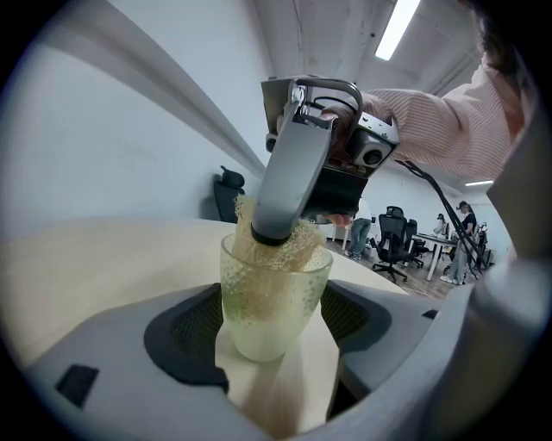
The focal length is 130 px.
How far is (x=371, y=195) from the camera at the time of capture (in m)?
3.64

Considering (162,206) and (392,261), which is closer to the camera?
(162,206)

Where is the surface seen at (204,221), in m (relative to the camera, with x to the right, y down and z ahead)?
(-0.320, 0.012, 0.561)

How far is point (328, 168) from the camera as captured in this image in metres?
0.11

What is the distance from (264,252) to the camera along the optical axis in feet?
0.24

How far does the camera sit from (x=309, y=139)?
0.206 ft

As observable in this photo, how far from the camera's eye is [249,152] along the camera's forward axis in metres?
1.40

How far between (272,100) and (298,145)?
0.285 ft

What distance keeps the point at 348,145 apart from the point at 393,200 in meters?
5.18

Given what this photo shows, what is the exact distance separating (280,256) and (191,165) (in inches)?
37.67

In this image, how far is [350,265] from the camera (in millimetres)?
308

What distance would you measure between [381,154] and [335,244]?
3971 mm

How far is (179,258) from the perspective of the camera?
0.22 metres

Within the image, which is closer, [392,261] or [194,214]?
[194,214]

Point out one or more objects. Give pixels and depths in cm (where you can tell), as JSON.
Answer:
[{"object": "translucent pale green cup", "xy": [274, 311], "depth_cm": 6.2}, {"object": "yellowish mesh scrubber", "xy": [297, 245]}]

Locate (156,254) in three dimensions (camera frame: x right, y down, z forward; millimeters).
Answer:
(-243, 73, 210)

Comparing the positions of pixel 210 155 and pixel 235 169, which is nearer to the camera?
pixel 210 155

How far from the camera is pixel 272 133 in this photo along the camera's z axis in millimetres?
135
